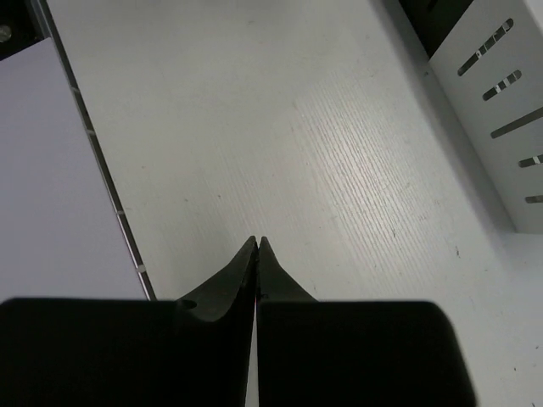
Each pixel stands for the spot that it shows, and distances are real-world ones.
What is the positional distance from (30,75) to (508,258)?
1.761 feet

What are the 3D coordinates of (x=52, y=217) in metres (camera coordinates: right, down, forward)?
(-0.240, 0.010, 0.359)

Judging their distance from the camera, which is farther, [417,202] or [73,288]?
[73,288]

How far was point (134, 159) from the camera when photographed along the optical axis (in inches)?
13.96

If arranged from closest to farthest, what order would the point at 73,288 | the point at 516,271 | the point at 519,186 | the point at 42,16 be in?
1. the point at 519,186
2. the point at 516,271
3. the point at 73,288
4. the point at 42,16

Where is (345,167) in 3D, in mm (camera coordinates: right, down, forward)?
(73, -41, 330)

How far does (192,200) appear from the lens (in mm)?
345

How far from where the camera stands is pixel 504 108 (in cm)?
25.5

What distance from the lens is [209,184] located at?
34.4 centimetres

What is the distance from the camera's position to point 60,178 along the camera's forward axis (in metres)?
0.36

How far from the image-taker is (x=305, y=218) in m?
0.33

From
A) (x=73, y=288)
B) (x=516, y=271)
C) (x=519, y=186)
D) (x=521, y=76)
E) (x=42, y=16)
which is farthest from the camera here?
(x=42, y=16)

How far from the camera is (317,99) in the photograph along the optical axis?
1.106 ft

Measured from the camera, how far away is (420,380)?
0.096 ft

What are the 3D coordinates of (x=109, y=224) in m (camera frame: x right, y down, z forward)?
(-0.173, 0.017, 0.352)

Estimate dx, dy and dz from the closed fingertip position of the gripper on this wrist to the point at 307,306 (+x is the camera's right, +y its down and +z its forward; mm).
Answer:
(10, -7, -116)

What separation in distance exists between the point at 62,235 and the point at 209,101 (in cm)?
21.5

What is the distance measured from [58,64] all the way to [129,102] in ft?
0.31

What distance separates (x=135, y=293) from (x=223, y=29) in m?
0.29

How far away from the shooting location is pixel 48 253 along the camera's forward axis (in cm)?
35.7

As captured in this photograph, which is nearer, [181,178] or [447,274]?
[447,274]

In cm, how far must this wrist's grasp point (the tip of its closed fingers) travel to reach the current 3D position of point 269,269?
4.4

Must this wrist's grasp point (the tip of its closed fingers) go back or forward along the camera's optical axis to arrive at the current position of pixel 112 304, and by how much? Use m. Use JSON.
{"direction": "back", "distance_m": 0.116}

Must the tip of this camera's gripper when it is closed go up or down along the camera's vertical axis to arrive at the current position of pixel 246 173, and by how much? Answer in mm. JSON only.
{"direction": "up", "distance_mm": 53}

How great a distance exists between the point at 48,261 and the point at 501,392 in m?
0.47

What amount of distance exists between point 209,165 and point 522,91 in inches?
10.63
